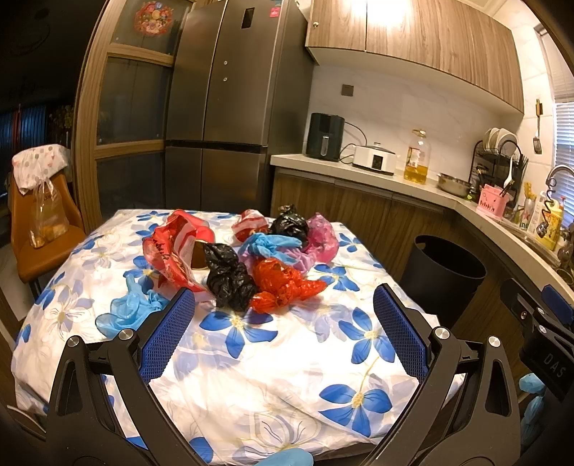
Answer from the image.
### Along the viewing direction, how far away is the smaller black bag seen at (289,225)?
approximately 424 millimeters

### Please report the distance between the lens and the knotted black plastic bag seen at (229,279).
approximately 310 millimeters

### In the actual world, the pale blue disposable glove seen at (132,312) is how far from the crumpled translucent red-orange bag seen at (283,283)?
approximately 213 millimeters

### Identify the one closer to the camera: the red-and-white striped wad seen at (251,224) or the crumpled translucent red-orange bag seen at (283,283).
the crumpled translucent red-orange bag

### what's the real distance the red-and-white striped wad seen at (251,224) to the knotted black plastic bag seen at (229,279)
approximately 177 millimeters

### Give me the range from the camera to the pale blue disposable glove seen at (132,312).
approximately 204 millimeters

### How far from the camera would you say the spot at (238,137) is?
approximately 990 millimeters

